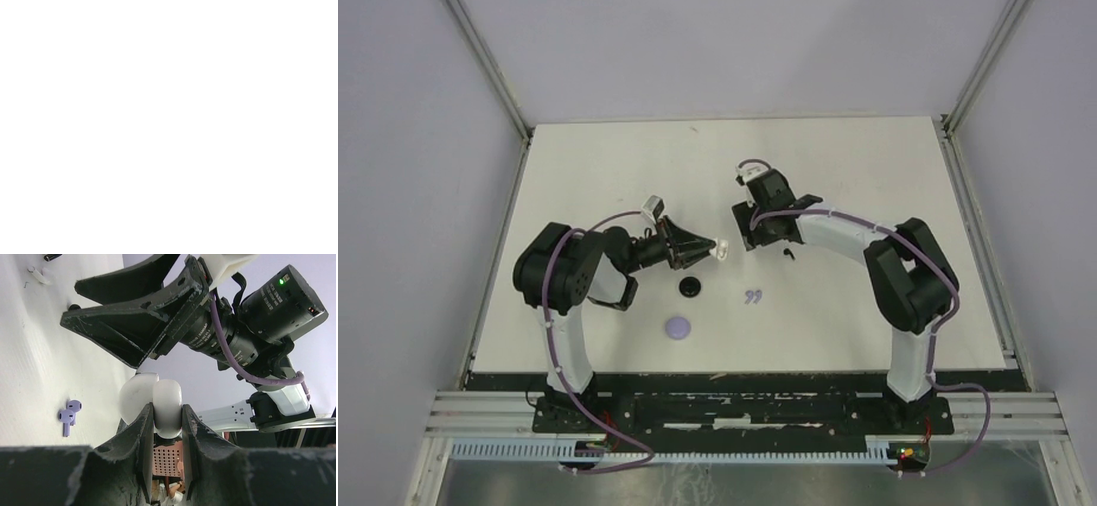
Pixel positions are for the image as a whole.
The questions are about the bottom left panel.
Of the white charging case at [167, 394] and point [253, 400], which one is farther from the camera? Point [253, 400]
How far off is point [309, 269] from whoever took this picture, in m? 0.680 m
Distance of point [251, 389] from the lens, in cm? 88.4 cm
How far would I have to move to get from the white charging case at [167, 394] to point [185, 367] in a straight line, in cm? 71.7 cm
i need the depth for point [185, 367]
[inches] 33.3 in
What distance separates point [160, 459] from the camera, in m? 0.971 m
